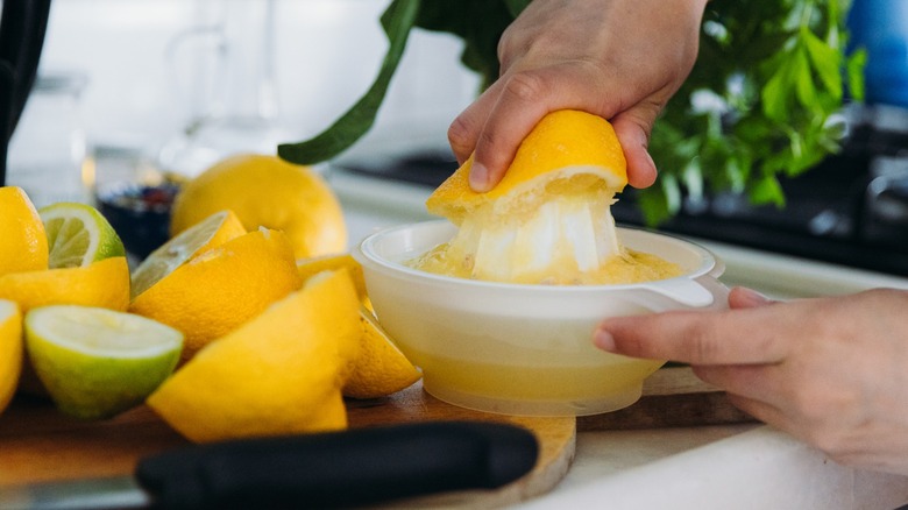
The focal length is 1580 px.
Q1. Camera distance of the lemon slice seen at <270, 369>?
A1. 19.4 in.

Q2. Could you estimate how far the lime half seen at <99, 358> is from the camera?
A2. 20.0 in.

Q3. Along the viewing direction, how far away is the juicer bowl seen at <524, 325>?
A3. 20.9 in.

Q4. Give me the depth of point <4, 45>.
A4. 27.2 in.

